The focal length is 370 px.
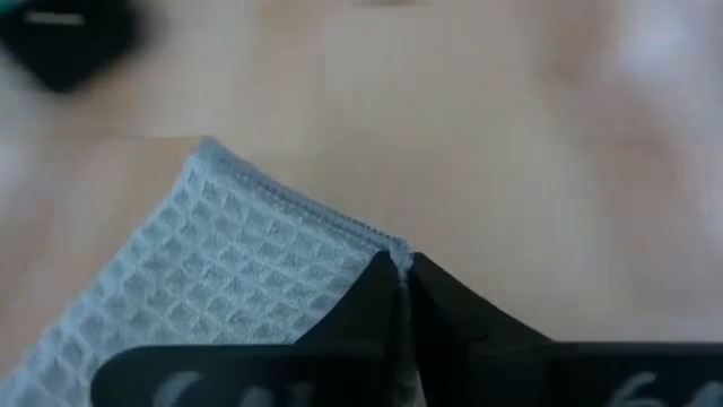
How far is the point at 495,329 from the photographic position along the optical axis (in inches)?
2.45

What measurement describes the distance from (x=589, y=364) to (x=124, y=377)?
1.79 inches

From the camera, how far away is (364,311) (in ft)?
0.229

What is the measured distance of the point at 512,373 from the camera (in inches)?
1.67

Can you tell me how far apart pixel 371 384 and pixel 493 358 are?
0.020 metres

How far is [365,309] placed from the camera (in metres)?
0.071

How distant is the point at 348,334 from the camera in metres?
0.061

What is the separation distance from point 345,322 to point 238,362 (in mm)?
32

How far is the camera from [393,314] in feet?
0.250

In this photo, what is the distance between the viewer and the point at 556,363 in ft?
0.114

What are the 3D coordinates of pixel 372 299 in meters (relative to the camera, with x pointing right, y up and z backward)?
(0.001, -0.019, -0.075)

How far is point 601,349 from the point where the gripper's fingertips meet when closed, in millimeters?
76

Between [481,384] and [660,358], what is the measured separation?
0.075ft

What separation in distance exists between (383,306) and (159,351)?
44 mm

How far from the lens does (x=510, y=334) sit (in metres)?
0.061

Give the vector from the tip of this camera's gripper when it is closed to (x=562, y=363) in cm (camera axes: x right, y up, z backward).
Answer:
(0.9, 0.4, 7.5)

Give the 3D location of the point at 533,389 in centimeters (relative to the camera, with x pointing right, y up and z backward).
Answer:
(1.8, -1.9, -3.8)

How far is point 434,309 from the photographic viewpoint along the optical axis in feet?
0.241

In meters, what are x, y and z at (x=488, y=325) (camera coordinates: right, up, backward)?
(0.022, -0.021, -0.064)
